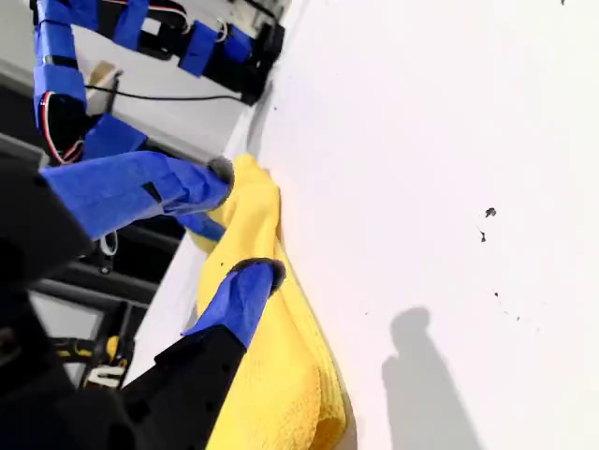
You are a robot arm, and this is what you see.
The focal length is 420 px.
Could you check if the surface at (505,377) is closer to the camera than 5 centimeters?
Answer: no
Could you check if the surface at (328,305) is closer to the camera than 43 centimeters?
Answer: yes
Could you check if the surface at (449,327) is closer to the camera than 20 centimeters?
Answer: yes
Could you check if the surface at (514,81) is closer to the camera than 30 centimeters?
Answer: yes
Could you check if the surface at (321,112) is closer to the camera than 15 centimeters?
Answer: no
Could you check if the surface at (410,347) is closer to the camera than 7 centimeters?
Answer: no
